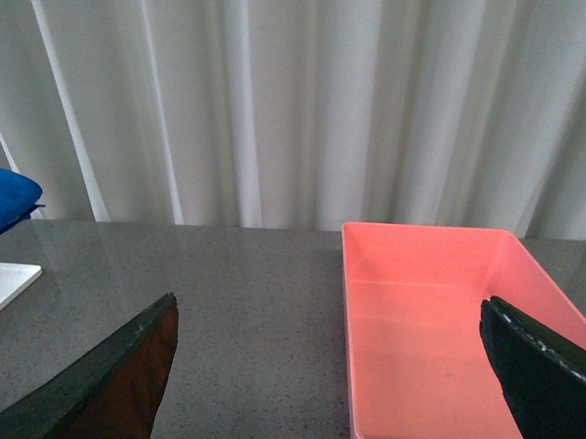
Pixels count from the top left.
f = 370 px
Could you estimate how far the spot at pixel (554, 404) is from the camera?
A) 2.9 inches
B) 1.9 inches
A
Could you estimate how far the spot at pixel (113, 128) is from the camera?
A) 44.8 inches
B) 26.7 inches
B
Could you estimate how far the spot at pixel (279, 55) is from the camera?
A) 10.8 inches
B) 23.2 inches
B
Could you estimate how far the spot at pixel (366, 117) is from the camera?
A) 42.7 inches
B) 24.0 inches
B
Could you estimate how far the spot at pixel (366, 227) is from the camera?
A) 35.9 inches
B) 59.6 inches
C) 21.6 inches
C
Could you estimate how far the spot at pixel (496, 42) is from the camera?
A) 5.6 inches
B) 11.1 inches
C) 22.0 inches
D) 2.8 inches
C
